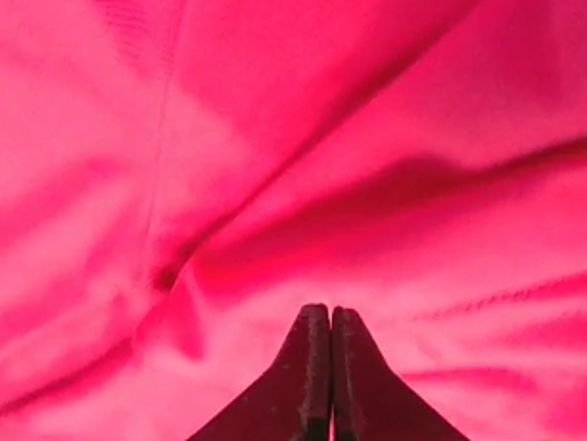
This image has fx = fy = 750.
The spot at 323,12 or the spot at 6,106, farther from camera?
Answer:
the spot at 6,106
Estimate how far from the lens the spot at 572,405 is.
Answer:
approx. 0.180 metres
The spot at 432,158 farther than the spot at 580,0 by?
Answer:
approx. 0.027 metres
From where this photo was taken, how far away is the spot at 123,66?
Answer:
approx. 0.164 metres
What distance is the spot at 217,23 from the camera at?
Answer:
approx. 0.146 metres
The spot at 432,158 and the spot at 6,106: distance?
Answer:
approx. 0.109 metres
